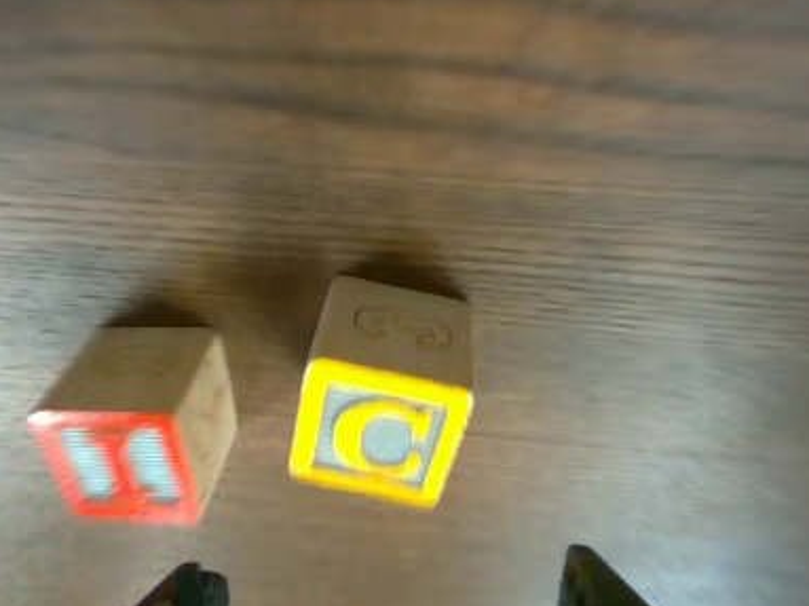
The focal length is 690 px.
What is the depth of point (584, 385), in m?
0.149
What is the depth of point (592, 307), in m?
0.138
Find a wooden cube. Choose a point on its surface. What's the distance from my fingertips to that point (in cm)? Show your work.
Where the fingertips would meet: at (360, 598), depth: about 9.5 cm
Wooden cube: at (134, 425), depth: about 13.1 cm
Ahead = object depth - fingertip depth = 13.1 - 9.5 = 3.6 cm
Right of the fingertips: about -4.3 cm
Down from the fingertips: about -2.0 cm
Straight-line distance = sqrt(ahead^2 + right^2 + down^2) = sqrt(3.6^2 + (-4.3)^2 + (-2.0)^2) = 6.0 cm
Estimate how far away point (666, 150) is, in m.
0.119
